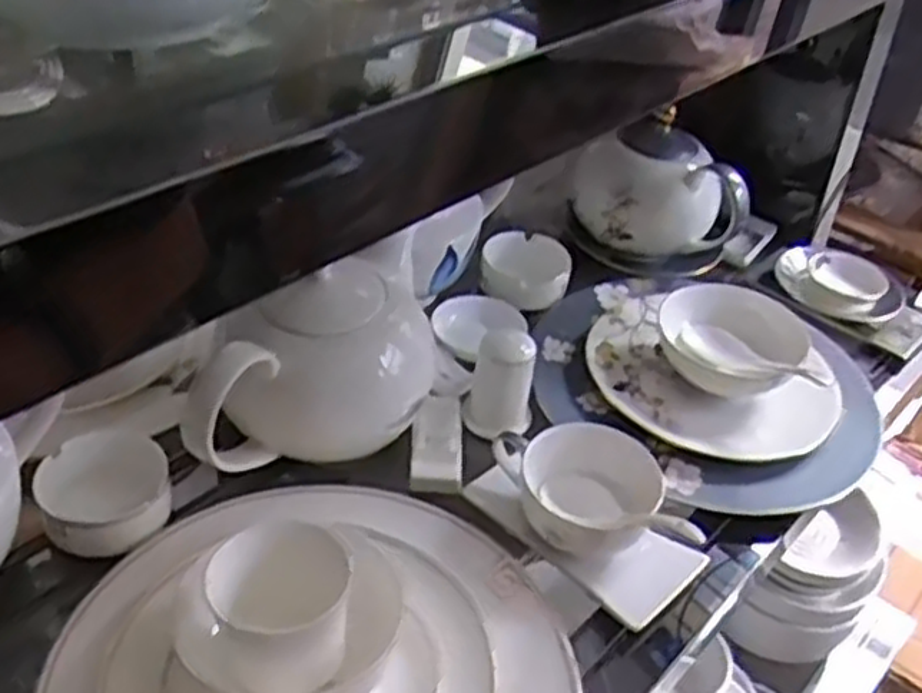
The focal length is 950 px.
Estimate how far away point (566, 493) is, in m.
0.56
